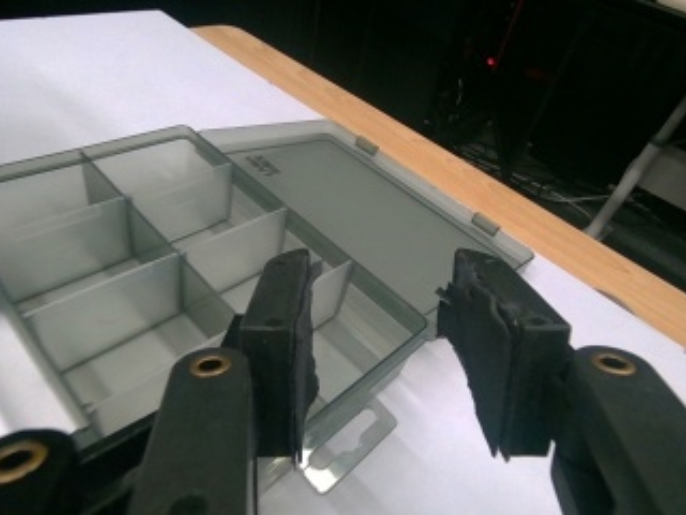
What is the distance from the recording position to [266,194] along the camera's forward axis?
25.3cm

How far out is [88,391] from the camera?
0.19 meters

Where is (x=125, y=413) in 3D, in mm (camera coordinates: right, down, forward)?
(-74, 53, 157)

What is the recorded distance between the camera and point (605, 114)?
5.605 feet

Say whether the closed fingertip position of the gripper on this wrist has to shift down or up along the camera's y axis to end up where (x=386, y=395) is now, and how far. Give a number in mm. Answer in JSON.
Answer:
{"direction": "down", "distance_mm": 60}

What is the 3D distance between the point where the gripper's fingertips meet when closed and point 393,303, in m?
0.10

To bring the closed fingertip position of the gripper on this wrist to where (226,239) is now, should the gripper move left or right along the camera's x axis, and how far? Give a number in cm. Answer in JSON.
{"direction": "left", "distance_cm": 6.5}

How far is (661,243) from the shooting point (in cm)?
170.7

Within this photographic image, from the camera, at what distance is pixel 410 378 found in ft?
0.77

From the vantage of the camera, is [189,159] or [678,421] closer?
[678,421]

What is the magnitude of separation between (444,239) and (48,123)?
292 mm

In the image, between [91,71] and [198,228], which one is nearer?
[198,228]

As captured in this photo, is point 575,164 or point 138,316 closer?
point 138,316

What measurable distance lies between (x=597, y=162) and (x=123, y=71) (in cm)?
184.2

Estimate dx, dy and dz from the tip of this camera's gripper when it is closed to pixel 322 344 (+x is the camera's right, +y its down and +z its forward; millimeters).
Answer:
(-19, 37, 122)

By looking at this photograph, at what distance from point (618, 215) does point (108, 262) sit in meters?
1.96

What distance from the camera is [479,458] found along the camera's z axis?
0.687 ft

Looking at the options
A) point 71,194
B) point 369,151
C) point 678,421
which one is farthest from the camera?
point 369,151

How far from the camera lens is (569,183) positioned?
1.89m

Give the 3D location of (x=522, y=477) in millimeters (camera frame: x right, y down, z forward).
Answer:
(80, 98, 207)

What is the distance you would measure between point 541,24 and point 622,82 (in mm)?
361

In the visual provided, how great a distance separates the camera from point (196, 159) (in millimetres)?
288

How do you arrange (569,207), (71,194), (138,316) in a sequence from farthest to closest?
(569,207)
(71,194)
(138,316)

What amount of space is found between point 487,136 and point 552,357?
2165 mm

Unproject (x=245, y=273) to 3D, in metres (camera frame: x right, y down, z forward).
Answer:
(-0.053, 0.009, 0.253)

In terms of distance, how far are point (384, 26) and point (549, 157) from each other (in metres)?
0.90

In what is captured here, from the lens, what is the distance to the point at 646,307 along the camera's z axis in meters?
0.35
